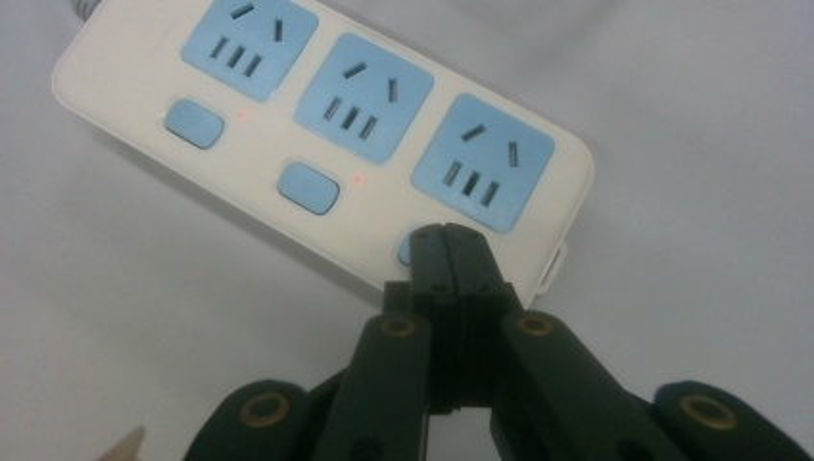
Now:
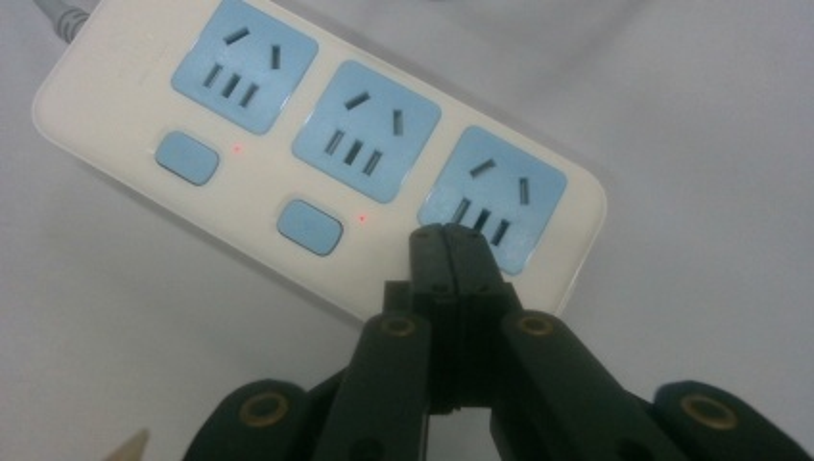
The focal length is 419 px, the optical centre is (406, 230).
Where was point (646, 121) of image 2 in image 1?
[636, 98]
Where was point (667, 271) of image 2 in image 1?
[658, 242]
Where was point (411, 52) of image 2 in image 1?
[409, 32]
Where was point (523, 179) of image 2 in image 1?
[512, 143]
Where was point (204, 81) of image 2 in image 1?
[211, 53]
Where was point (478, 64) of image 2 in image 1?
[473, 43]
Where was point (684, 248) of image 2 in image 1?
[675, 220]
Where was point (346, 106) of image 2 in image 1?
[344, 75]
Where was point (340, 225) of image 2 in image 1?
[337, 186]
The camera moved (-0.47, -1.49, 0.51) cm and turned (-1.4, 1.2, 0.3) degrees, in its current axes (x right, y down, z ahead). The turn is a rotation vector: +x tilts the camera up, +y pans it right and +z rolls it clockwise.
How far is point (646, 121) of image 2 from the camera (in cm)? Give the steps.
In image 1: (636, 98)
Lens distortion: small
Without the rotation = (636, 98) rotated by (1.4, -1.2, -0.3) degrees = (626, 87)
Disparity in y = 87 - 121 = -34 px
Pixels from centre = 87 - 230 = -143 px
Depth = (focal length × move down - pixels from centre × move ahead) / disparity = (419 × (-1.49) - (-143) × 0.51) / (-34) = (-624.31 - (-72.93)) / (-34) = -551.38 / (-34) = 16.2 cm
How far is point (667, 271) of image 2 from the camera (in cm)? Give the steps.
In image 1: (658, 242)
Lens distortion: small
Without the rotation = (658, 242) rotated by (1.4, -1.2, -0.3) degrees = (646, 230)
Disparity in y = 230 - 271 = -41 px
Pixels from centre = 230 - 230 = 0 px
Depth = (focal length × move down - pixels from centre × move ahead) / disparity = (419 × (-1.49) - 0 × 0.51) / (-41) = (-624.31 - 0) / (-41) = -624.31 / (-41) = 15.2 cm
